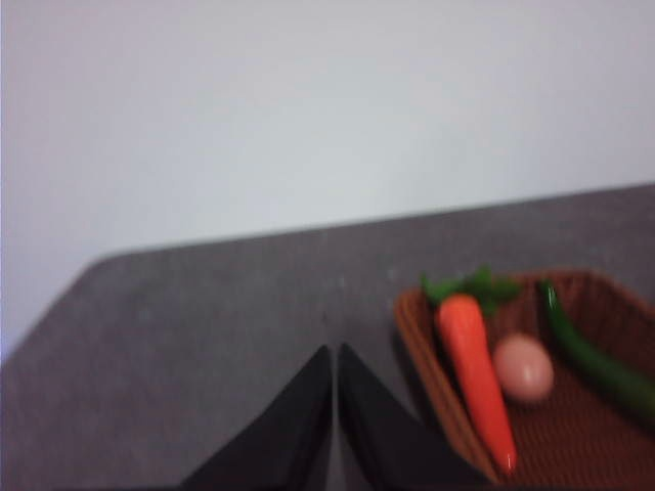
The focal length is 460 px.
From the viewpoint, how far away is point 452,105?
0.723 m

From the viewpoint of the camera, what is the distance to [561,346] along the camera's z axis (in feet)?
1.280

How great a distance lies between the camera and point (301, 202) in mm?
752

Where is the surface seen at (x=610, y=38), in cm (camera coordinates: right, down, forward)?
(42.0, -31.7, 71.0)

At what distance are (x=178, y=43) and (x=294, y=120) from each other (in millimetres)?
186

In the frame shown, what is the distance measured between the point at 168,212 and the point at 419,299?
1.548ft

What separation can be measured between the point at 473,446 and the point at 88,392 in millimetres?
356

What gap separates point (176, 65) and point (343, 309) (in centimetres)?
41.3

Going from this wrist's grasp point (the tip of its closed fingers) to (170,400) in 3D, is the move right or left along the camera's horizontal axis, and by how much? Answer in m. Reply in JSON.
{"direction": "left", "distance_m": 0.148}

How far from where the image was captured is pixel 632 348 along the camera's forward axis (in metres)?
0.370

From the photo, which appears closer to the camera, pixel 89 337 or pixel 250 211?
pixel 89 337

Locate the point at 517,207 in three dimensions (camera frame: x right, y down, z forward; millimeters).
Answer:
(300, -64, 768)

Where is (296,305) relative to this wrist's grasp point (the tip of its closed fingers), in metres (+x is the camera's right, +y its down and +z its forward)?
(-0.047, 0.040, 0.424)

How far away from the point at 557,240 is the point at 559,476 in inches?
16.04

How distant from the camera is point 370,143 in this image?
729 mm

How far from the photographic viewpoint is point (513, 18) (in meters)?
0.683

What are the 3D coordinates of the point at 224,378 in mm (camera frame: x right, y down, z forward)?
(-103, 125, 436)

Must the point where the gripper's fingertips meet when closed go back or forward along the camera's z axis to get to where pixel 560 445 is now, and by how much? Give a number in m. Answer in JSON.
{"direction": "forward", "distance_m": 0.195}

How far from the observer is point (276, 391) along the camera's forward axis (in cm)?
41.4

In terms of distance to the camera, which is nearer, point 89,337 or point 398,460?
point 398,460

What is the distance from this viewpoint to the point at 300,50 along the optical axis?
0.661m

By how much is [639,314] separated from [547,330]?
0.072 metres

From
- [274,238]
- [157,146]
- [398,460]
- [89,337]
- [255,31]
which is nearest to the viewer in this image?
[398,460]

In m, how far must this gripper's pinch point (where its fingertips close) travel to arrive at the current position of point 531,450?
0.257

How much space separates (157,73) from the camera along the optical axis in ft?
2.125

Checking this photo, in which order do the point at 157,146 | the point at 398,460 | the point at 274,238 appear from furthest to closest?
the point at 274,238, the point at 157,146, the point at 398,460

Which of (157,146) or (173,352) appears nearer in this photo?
(173,352)
